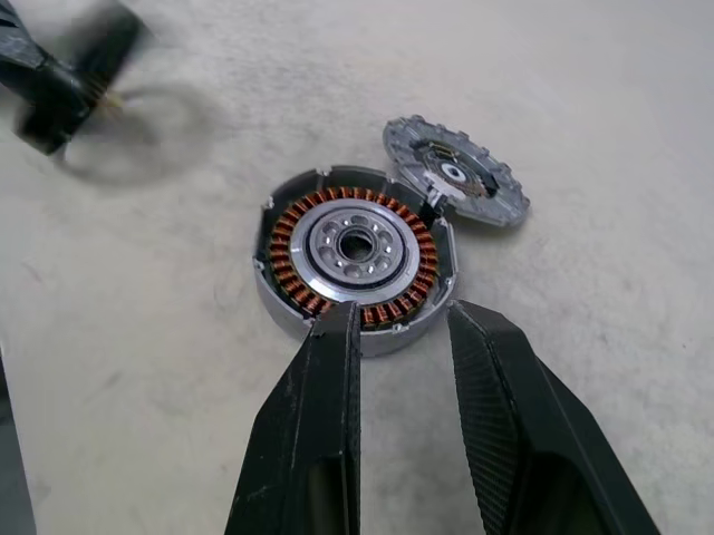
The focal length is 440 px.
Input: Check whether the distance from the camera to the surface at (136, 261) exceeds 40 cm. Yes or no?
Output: No
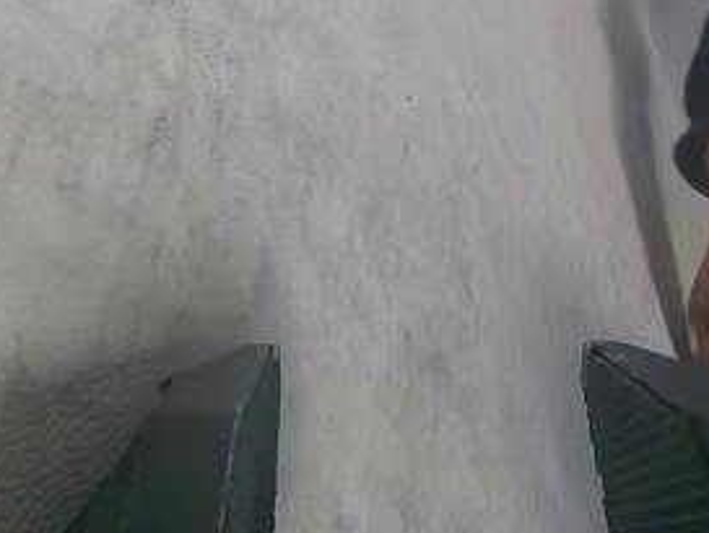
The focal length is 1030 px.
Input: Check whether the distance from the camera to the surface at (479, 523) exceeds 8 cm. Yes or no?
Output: Yes
